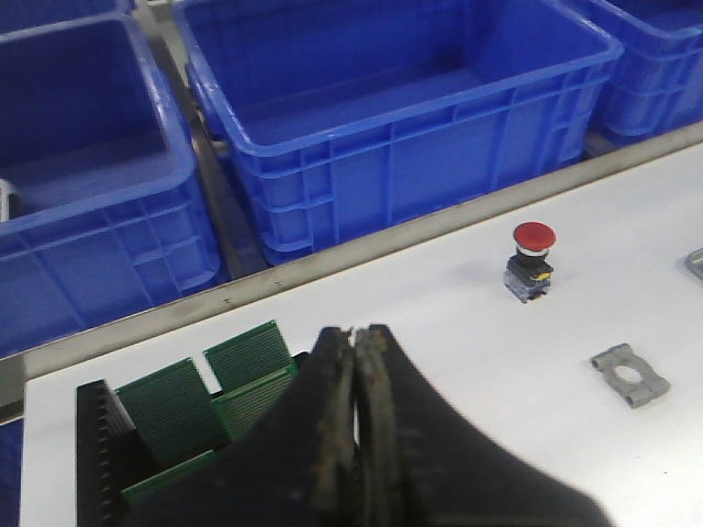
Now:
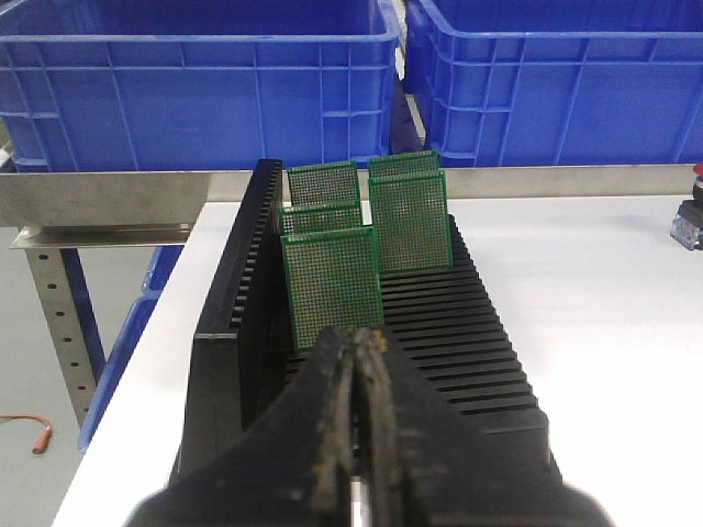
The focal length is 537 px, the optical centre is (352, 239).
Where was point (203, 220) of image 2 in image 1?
[33, 416]
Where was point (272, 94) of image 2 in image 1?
[63, 263]
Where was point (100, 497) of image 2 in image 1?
out of view
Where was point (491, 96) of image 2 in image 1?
[310, 190]
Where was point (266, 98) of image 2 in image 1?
[56, 268]
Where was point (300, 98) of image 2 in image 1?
[98, 255]
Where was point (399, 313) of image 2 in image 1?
out of view
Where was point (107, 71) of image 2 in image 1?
out of view
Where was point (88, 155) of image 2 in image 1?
out of view
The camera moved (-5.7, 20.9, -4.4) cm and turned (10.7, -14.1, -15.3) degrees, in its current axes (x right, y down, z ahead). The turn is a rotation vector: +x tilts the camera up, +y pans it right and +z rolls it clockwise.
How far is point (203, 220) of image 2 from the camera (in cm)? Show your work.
Same point in image 1: (33, 416)
Lens distortion: small
Without the rotation = (33, 416) rotated by (-10.7, 14.1, 15.3) degrees = (132, 434)
Shift in y = 434 - 220 = 214 px
Pixels from centre = 434 - 239 = 195 px
Depth = (focal length * move down - pixels from centre * move ahead) / shift = (537 * 20.9 - 195 * (-4.4)) / 214 = (11223.3 - (-858)) / 214 = 12081.3 / 214 = 56.5 cm
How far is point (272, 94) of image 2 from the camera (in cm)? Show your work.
Same point in image 1: (63, 263)
Lens distortion: small
Without the rotation = (63, 263) rotated by (-10.7, 14.1, 15.3) degrees = (203, 303)
Shift in y = 303 - 94 = 209 px
Pixels from centre = 303 - 239 = 64 px
Depth = (focal length * move down - pixels from centre * move ahead) / shift = (537 * 20.9 - 64 * (-4.4)) / 209 = (11223.3 - (-281.6)) / 209 = 11504.9 / 209 = 55.0 cm
